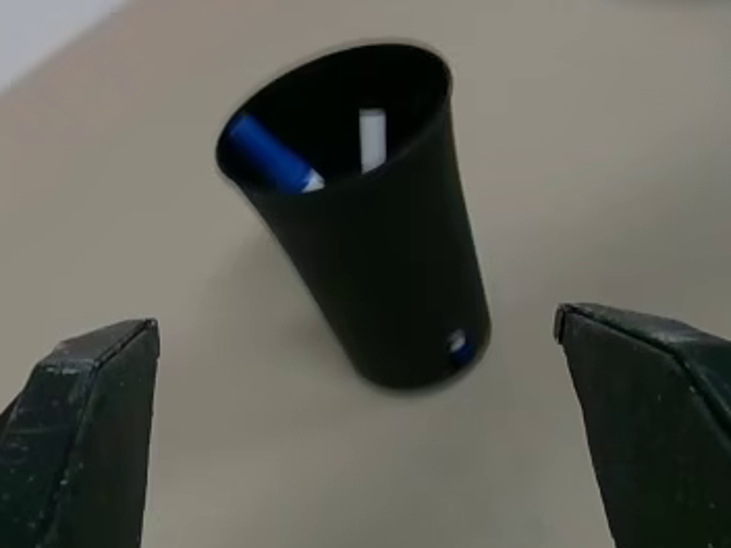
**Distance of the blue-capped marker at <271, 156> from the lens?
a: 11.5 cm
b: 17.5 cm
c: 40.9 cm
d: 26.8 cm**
d

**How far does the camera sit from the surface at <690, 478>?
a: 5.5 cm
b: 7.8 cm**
b

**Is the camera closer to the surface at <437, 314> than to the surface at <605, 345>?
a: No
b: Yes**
a

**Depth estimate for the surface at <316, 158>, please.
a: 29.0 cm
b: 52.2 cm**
a

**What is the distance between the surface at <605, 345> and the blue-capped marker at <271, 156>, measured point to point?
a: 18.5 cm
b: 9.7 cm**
a

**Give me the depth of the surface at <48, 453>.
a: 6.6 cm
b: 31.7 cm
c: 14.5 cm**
a

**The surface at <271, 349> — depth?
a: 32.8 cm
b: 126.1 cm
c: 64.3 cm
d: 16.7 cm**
a

